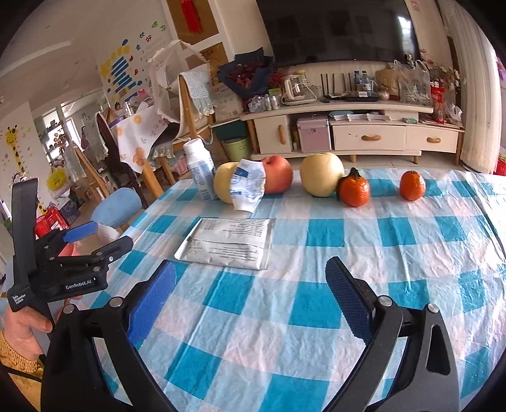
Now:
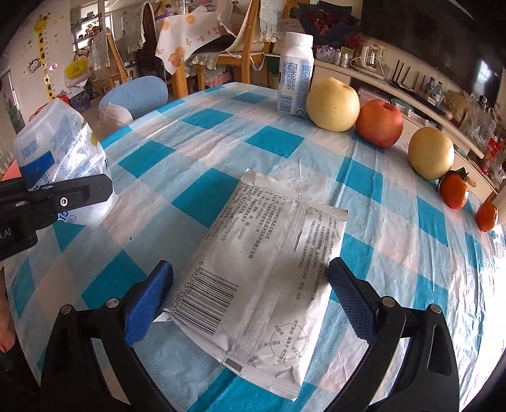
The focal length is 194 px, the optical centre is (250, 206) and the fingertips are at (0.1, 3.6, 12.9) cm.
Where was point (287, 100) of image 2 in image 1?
[205, 192]
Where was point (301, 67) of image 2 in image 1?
[201, 168]
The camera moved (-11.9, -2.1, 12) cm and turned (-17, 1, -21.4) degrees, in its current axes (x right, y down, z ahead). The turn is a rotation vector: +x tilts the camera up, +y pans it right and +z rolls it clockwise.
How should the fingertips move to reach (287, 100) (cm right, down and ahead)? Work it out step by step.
Match in image 1: (205, 192)
Lens distortion: too large to triangulate
Depth by eye ≈ 25.6 cm
Right of the camera ≈ 5.7 cm
Down from the camera ≈ -15.9 cm
From the fingertips = (right, down, depth) - fingertips = (5.7, -15.9, 25.6) - (0.1, 3.6, 12.9) = (5.6, -19.5, 12.7) cm
Between the fingers? no
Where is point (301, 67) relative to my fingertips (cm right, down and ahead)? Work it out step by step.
Match in image 1: (201, 168)
Lens distortion: too large to triangulate
Depth by eye ≈ 21.0 cm
Right of the camera ≈ 7.1 cm
Down from the camera ≈ -19.0 cm
From the fingertips = (right, down, depth) - fingertips = (7.1, -19.0, 21.0) - (0.1, 3.6, 12.9) = (7.0, -22.6, 8.1) cm
Between the fingers? no
